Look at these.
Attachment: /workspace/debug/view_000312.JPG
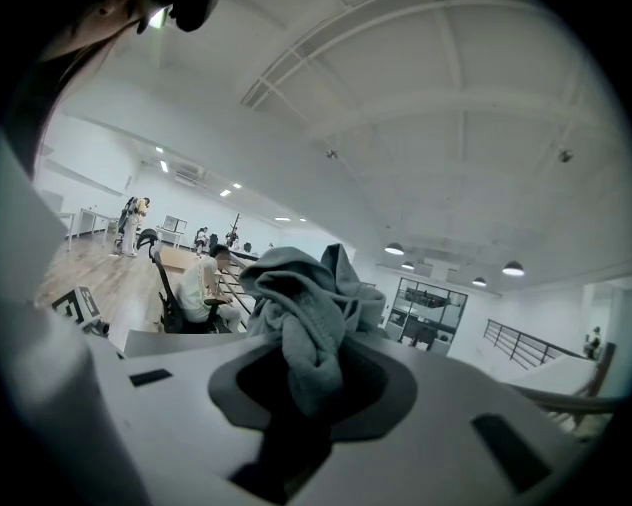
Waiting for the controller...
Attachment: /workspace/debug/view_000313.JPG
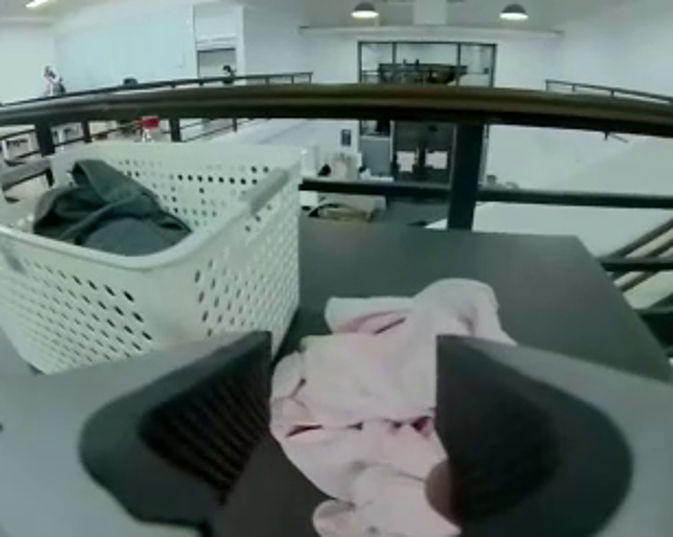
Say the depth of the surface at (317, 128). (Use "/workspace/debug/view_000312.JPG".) 7.5 feet
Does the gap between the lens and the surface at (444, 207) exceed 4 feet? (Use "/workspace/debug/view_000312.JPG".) yes
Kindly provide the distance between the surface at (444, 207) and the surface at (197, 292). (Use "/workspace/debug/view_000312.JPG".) 15.7 feet
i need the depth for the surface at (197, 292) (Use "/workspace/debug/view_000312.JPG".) 3.6 feet
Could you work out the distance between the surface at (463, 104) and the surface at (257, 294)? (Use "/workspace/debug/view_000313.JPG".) 1.8 feet
